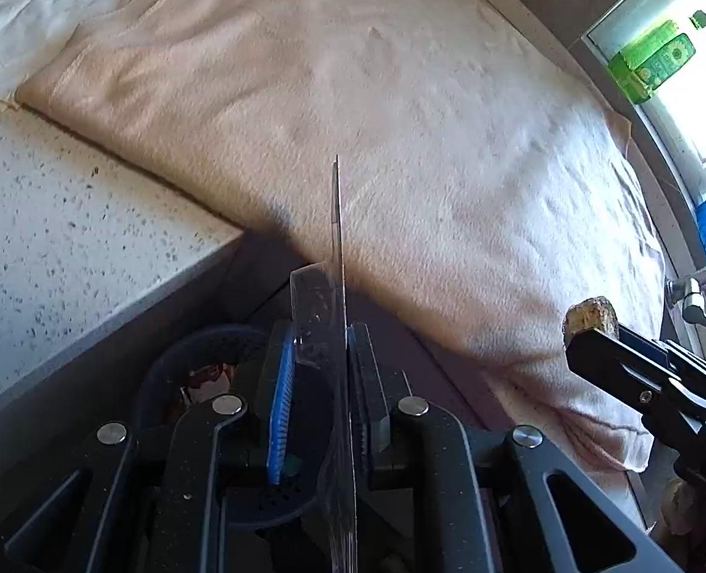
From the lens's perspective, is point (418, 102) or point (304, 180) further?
point (418, 102)

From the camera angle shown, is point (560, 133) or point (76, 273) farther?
point (560, 133)

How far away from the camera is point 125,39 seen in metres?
0.153

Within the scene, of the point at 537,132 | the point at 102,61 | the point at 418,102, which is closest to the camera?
the point at 102,61

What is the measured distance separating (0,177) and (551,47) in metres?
0.745

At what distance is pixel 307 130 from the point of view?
7.74 inches

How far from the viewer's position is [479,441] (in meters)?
0.069

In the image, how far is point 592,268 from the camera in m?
0.276

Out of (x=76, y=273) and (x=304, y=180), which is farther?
(x=304, y=180)

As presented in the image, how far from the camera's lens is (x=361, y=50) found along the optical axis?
25.1 cm

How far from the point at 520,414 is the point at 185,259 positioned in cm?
23.1

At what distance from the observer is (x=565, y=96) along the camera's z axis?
436 mm

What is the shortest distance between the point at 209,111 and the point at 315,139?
61 mm

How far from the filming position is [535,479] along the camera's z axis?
0.052 meters

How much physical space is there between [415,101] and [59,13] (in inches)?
11.11

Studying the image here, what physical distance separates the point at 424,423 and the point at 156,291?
0.459 ft

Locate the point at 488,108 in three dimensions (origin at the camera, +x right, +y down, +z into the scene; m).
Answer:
(0.132, -0.163, 0.312)

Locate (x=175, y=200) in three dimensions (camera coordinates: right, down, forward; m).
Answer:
(-0.088, -0.041, 0.169)

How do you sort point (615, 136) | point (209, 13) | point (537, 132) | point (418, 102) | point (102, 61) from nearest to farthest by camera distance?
point (102, 61)
point (209, 13)
point (418, 102)
point (537, 132)
point (615, 136)

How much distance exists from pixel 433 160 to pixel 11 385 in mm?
274

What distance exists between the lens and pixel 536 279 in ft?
0.779

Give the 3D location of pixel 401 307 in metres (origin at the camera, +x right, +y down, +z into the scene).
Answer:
(0.026, 0.012, 0.204)

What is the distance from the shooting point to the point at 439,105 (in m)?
0.272
